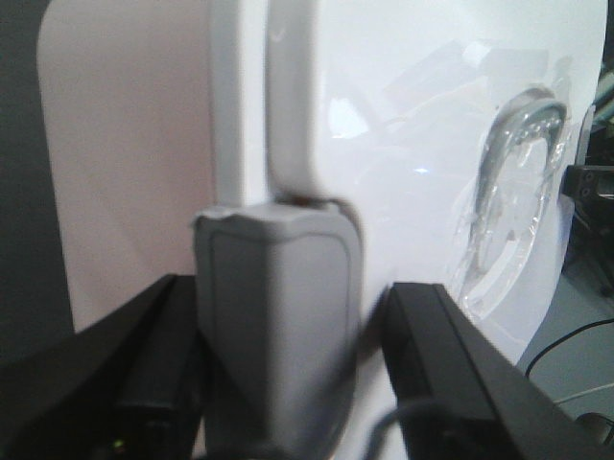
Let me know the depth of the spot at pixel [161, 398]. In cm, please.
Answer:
7.4 centimetres
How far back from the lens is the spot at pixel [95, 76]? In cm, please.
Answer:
10.8 centimetres
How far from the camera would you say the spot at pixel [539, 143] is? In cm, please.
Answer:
21.4 centimetres
